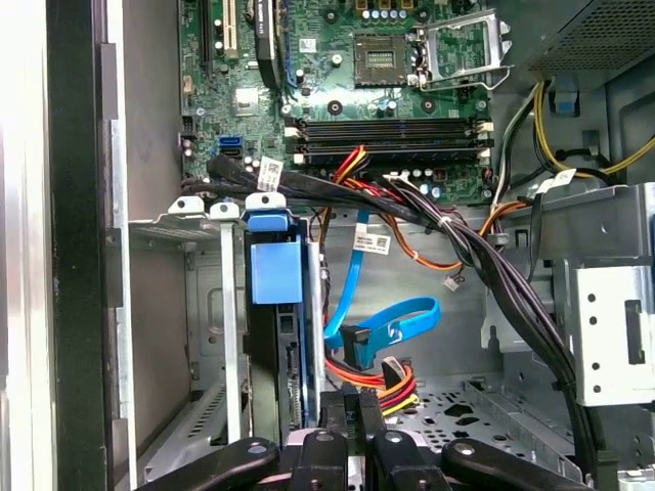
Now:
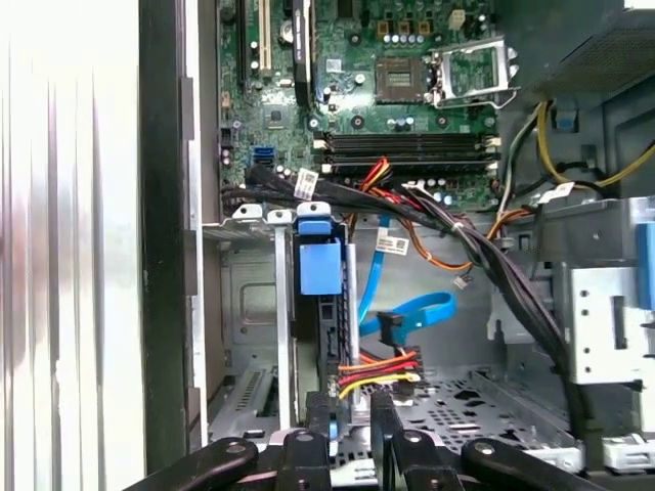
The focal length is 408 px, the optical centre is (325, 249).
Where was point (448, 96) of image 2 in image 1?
[435, 77]
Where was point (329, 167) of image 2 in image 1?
[301, 157]
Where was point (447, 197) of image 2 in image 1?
[435, 190]
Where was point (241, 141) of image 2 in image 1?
[205, 131]
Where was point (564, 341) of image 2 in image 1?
[568, 351]
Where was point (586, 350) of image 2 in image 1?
[595, 366]
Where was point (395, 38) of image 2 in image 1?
[375, 14]
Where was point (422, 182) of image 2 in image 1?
[406, 173]
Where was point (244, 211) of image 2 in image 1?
[181, 204]
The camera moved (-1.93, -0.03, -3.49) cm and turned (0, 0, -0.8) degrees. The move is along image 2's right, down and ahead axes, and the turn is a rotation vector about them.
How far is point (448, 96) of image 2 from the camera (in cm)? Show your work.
In image 1: (435, 77)
Lens distortion: small
Corrected for the turn = (435, 77) rotated by (0, 0, 0.8) degrees = (437, 79)
Shift in y = 79 - 96 = -17 px
Pixels from centre = 79 - 249 = -170 px
Depth = (focal length · move down - pixels from centre · move ahead) / shift = (408 · (-0.03) - (-170) · (-3.49)) / (-17) = (-12.24 - 593.3) / (-17) = -605.54 / (-17) = 35.6 cm
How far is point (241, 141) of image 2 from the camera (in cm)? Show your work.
In image 1: (205, 131)
Lens distortion: small
Corrected for the turn = (205, 131) rotated by (0, 0, 0.8) degrees = (207, 129)
Shift in x = 207 - 241 = -34 px
Pixels from centre = 207 - 325 = -118 px
Depth = (focal length · move right - pixels from centre · move ahead) / shift = (408 · (-1.93) - (-118) · (-3.49)) / (-34) = (-787.44 - 411.82) / (-34) = -1199.26 / (-34) = 35.3 cm
